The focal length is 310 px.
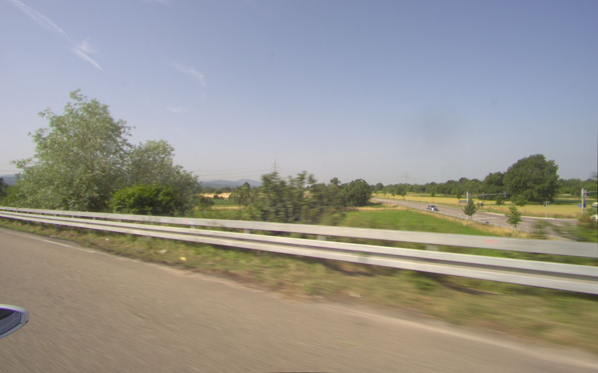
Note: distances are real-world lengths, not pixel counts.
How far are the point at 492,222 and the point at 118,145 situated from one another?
6880 cm

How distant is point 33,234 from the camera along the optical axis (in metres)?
12.8

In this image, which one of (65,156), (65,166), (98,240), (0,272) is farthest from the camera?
(65,156)

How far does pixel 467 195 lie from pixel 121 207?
66203 millimetres

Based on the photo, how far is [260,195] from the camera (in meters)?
10.5

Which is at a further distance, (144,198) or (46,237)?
(144,198)

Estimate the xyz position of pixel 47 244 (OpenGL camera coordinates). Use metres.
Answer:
(-8.36, -1.66, -10.14)

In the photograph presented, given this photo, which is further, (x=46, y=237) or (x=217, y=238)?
(x=46, y=237)

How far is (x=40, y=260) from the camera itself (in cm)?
758

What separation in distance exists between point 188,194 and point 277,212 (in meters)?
15.6

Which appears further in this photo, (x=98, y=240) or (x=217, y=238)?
(x=98, y=240)

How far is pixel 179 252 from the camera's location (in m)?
7.95

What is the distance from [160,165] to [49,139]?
5.30 metres

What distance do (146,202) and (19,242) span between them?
224 inches

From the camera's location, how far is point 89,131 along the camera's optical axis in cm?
1725

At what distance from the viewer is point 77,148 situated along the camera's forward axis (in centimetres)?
1714

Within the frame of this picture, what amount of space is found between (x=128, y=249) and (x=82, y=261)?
4.19ft

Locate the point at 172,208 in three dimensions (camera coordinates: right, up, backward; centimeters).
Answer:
(-736, -91, -1768)

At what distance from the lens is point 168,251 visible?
26.3 ft

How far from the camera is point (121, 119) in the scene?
18.4 meters

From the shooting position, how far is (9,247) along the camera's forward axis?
9.46 metres

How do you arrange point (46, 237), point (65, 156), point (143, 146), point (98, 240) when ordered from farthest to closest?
1. point (143, 146)
2. point (65, 156)
3. point (46, 237)
4. point (98, 240)

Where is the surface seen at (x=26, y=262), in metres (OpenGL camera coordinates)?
(-6.57, -1.63, -7.37)
